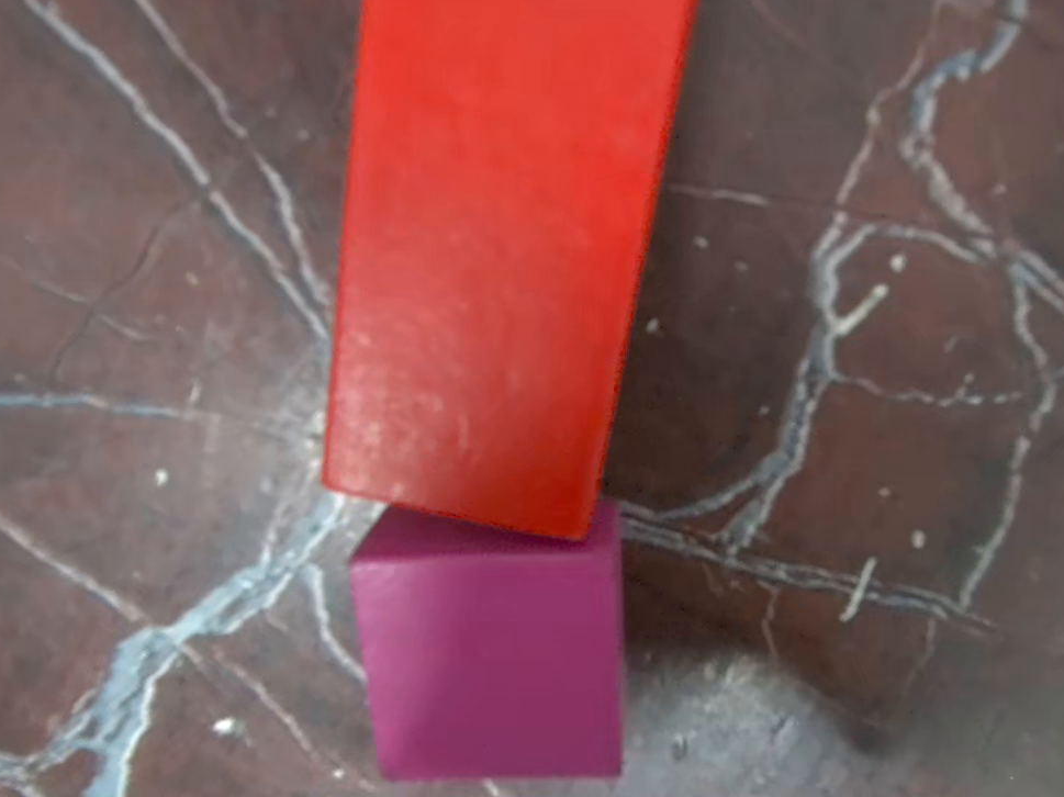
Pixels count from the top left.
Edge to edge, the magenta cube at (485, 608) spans 3.0 cm.
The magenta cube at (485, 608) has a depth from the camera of 8.3 cm.
